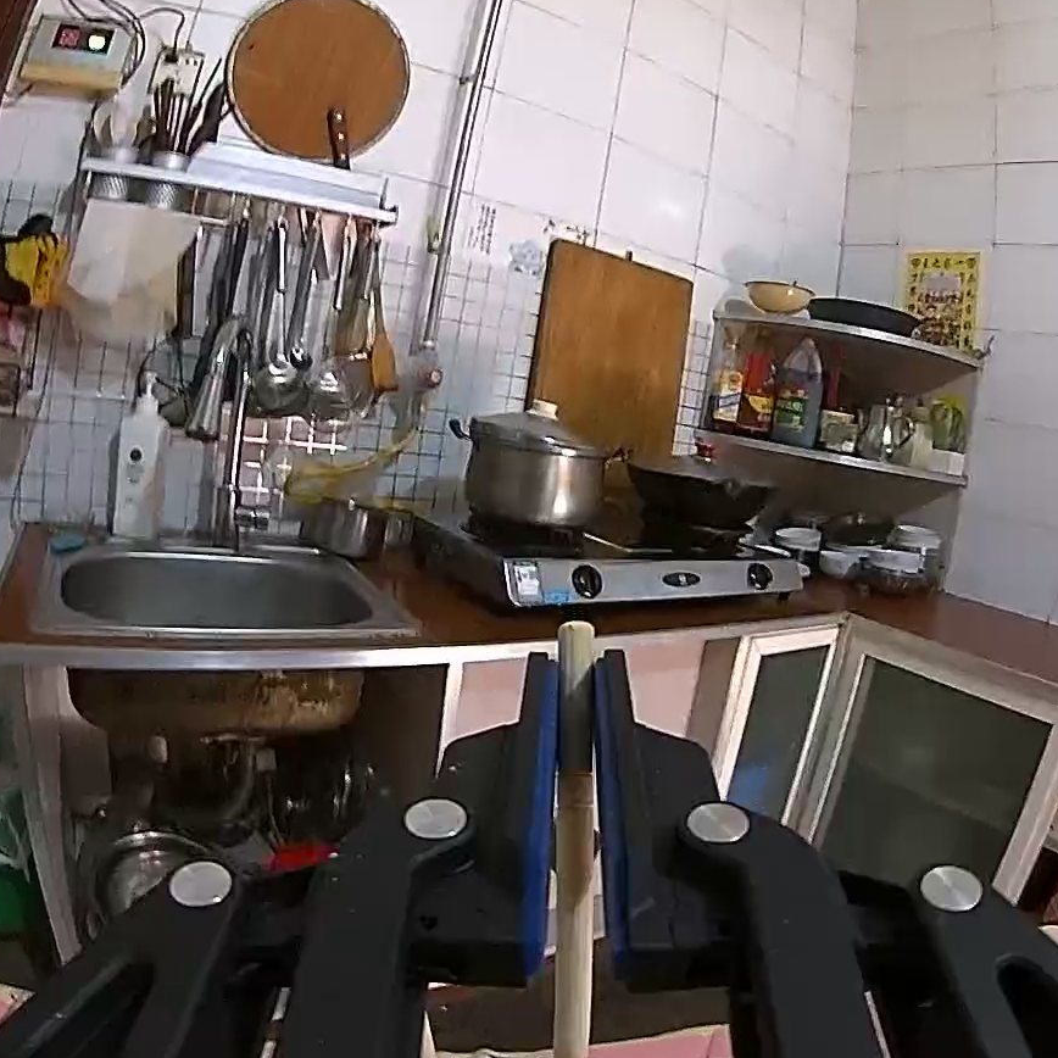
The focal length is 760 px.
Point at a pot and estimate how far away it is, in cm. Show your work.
Pixel: (536, 475)
Opposite edges: (464, 485), (613, 453)
Size in the image = √((613 − 464)² + (485 − 453)²) = 152 px
Real size ≈ 26.2 cm
Distance = focal length × real size ÷ size in the image = 760 × 26.2 ÷ 152 = 131.0 cm
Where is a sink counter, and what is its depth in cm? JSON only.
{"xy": [223, 591], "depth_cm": 102.4}
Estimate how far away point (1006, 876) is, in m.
1.144
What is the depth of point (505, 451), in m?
1.253
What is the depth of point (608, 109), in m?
1.663
